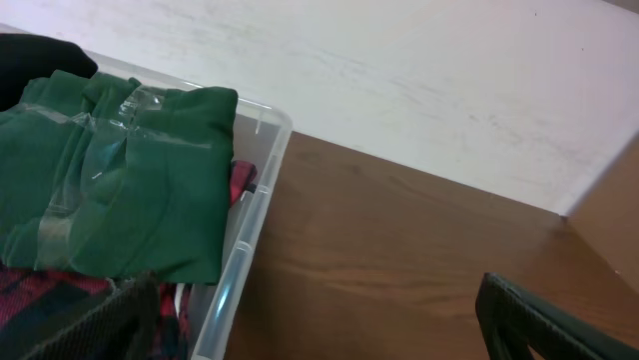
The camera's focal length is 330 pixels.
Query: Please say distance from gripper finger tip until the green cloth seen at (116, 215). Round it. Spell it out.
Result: ten centimetres
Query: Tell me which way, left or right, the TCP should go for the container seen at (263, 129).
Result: left
